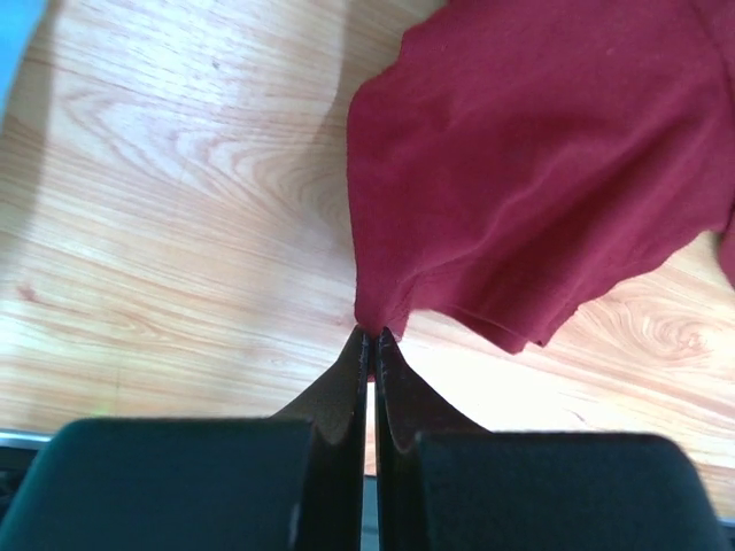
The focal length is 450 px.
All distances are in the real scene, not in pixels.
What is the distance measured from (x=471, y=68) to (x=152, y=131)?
105 millimetres

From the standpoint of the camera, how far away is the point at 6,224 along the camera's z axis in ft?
0.505

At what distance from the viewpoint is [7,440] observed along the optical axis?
215mm

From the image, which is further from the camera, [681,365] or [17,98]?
[681,365]

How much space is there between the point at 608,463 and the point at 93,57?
15.9 cm

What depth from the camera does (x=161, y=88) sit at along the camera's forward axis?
137 mm

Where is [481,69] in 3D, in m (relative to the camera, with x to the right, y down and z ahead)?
(0.034, -0.068, 0.144)

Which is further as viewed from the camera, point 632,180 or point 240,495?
point 632,180

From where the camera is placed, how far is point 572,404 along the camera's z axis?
10.80 inches

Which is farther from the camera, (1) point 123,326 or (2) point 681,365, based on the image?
(2) point 681,365

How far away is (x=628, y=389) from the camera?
275mm

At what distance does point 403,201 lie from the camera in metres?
0.165

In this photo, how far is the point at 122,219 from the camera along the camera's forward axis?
0.524 feet

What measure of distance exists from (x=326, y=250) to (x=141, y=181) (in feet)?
0.232

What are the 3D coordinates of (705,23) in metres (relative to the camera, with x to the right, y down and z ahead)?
(0.111, -0.086, 0.149)

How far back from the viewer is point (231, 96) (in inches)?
5.59

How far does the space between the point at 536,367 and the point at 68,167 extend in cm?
23.3
